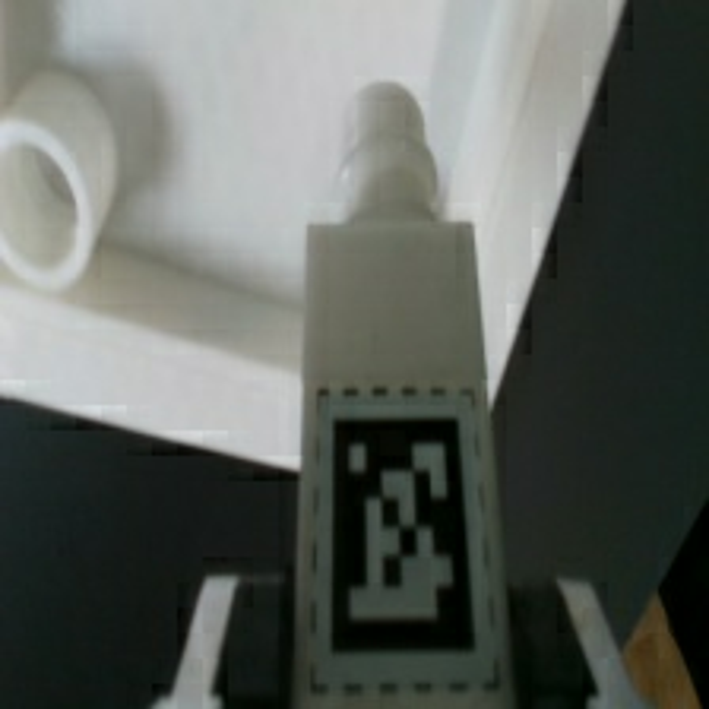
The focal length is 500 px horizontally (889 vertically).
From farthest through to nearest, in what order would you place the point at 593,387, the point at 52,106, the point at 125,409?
the point at 593,387
the point at 125,409
the point at 52,106

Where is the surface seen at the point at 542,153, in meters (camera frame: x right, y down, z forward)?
(0.059, -0.035, 0.162)

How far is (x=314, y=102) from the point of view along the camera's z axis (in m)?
0.174

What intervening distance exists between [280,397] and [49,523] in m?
0.126

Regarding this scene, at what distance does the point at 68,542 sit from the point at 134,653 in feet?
0.171

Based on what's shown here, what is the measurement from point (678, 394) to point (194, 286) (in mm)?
212

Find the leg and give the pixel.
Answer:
(397, 381)

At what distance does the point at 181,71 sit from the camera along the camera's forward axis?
0.169 m

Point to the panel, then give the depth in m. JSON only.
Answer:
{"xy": [254, 302], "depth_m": 0.194}

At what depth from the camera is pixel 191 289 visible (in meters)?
0.189

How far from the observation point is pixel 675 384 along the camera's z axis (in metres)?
0.225

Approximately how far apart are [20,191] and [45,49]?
1.07 inches

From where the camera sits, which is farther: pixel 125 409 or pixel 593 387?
pixel 593 387

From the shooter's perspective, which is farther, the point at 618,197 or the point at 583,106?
the point at 618,197

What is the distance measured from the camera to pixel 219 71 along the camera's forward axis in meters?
0.170

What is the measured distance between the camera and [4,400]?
0.672 ft

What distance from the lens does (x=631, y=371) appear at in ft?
0.728

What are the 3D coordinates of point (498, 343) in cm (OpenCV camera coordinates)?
(5.1, -0.1, 18.5)

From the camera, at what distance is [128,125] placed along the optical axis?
0.174 metres
